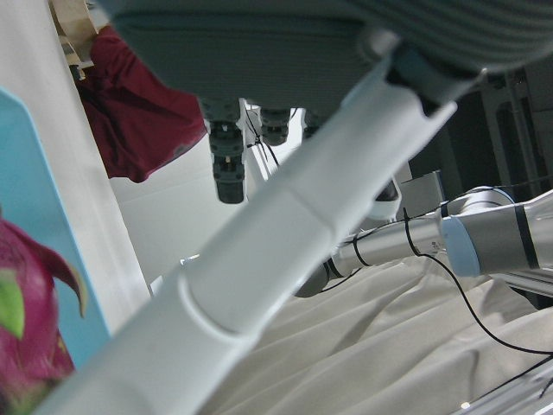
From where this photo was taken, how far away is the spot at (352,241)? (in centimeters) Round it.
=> 77
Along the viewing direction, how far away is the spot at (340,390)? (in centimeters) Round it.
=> 81
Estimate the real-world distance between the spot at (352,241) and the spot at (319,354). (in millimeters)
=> 348
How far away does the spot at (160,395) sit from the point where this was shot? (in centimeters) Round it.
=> 6
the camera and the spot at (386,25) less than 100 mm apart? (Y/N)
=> Y
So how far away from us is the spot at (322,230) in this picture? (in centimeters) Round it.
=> 7
